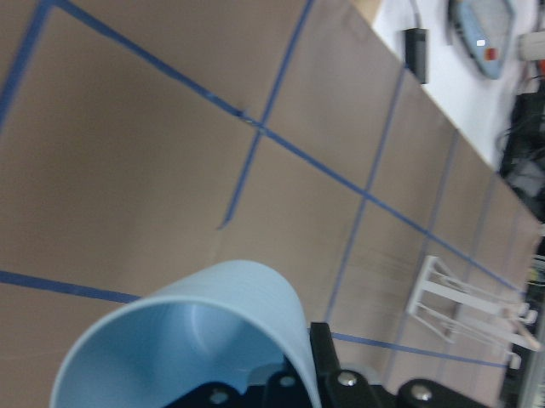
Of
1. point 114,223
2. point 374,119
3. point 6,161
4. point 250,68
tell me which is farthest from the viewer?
point 374,119

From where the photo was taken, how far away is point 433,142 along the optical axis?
76.7cm

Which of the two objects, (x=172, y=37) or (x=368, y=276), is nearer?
(x=172, y=37)

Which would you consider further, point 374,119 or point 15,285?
point 374,119

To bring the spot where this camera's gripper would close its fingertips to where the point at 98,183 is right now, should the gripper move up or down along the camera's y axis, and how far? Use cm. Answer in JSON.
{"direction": "up", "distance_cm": 7.9}

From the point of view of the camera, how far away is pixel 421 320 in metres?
0.841

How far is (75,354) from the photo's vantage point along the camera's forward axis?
4.92 inches

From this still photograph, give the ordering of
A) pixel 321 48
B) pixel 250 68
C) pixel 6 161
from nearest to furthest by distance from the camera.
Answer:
pixel 6 161 < pixel 250 68 < pixel 321 48

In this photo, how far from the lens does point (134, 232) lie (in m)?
0.407

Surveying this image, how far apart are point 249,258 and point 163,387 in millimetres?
352

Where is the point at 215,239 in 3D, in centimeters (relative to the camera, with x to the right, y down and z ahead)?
(-7.1, 4.1, 47.4)

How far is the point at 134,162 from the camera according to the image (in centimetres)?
39.5

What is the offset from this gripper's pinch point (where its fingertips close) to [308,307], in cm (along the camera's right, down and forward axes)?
(3.9, 9.8, 44.3)

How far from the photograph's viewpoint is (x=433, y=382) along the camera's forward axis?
10.8cm

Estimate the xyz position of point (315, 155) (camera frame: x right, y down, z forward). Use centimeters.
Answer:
(5.8, -7.2, 56.1)

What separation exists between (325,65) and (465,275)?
0.680 metres

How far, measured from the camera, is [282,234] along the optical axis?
543 millimetres

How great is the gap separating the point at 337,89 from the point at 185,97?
0.243m

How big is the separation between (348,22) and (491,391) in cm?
119.8

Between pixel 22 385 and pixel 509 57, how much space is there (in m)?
1.273

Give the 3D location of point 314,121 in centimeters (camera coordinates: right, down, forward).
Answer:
(5.5, -11.8, 54.9)

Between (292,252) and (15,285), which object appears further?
(292,252)

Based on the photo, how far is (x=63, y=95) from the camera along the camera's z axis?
0.345 metres

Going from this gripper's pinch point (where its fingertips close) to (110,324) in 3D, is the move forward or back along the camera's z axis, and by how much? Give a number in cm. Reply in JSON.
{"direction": "back", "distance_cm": 2.4}

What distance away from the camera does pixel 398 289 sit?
76.8 cm

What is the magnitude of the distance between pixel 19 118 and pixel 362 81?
45.5cm

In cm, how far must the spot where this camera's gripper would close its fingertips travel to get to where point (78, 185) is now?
29.2
